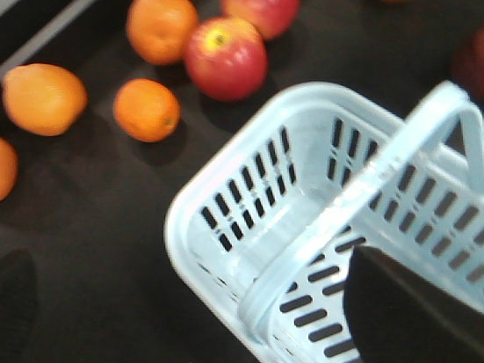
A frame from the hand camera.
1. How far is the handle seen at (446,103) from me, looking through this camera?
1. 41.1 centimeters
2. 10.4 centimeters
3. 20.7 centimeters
3
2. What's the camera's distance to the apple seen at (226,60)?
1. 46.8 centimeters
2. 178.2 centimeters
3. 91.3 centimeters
1
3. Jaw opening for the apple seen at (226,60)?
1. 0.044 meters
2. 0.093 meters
2
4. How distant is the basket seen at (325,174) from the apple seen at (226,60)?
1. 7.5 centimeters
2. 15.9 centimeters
2
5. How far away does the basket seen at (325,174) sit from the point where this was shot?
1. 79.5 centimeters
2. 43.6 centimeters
2
